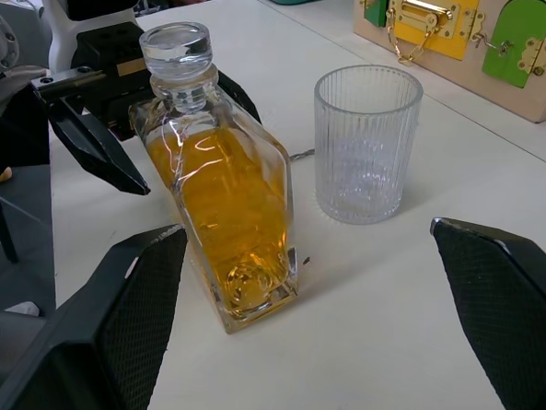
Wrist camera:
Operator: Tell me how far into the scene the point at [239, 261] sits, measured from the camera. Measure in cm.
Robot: The point at [239, 261] sits about 18 centimetres away.
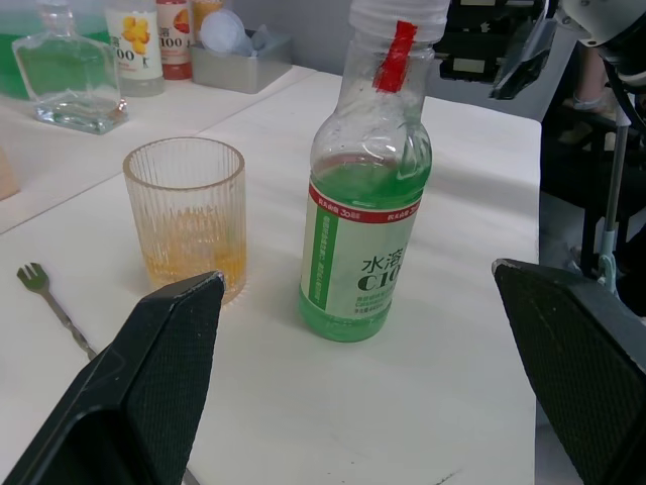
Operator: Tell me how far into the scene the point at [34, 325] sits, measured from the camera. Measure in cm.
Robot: The point at [34, 325] sits about 24 centimetres away.
